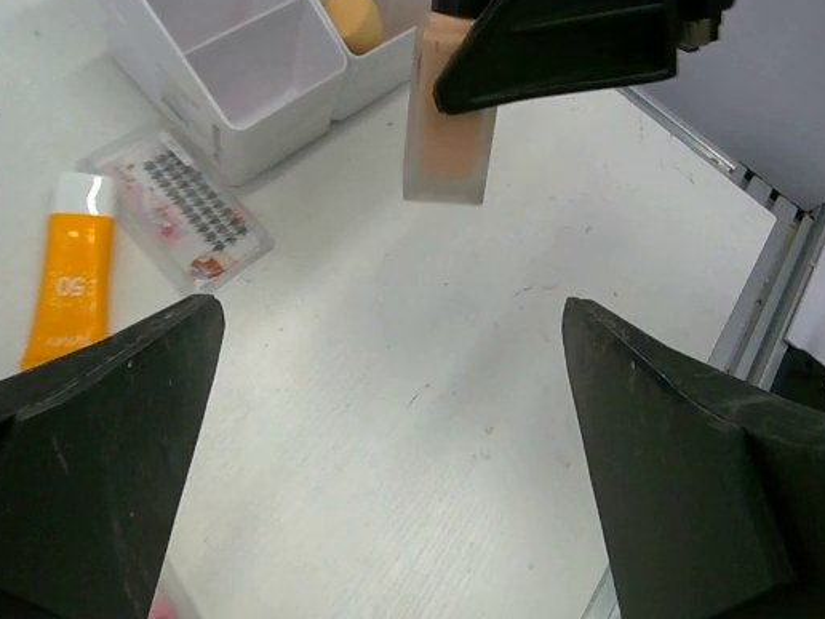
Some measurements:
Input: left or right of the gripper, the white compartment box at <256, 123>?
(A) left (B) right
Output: A
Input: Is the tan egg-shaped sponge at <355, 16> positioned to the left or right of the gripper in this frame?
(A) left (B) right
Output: A
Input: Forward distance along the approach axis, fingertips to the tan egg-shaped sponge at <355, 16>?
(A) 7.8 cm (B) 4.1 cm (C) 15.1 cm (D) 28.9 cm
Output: D
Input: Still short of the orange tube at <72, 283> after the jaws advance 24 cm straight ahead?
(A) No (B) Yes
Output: A
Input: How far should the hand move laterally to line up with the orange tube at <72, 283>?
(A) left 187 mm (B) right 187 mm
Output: A
